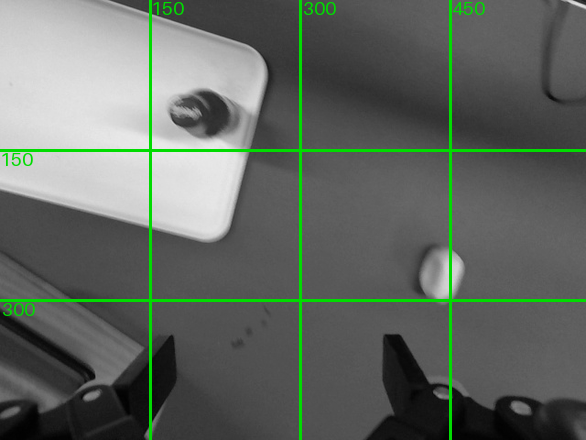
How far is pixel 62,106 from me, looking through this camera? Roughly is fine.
Somewhere near 45 centimetres.
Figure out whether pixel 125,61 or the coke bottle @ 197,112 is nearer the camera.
The coke bottle @ 197,112.
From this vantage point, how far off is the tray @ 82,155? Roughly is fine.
Approximately 47 centimetres.
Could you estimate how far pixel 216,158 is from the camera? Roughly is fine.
Pixel 216,158 sits about 48 centimetres away.
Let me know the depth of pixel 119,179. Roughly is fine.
It's roughly 48 centimetres from the lens.
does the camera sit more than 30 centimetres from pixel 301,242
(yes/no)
Yes
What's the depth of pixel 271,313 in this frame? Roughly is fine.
About 55 centimetres from the camera.
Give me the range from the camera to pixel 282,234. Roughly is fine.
52 centimetres or so.
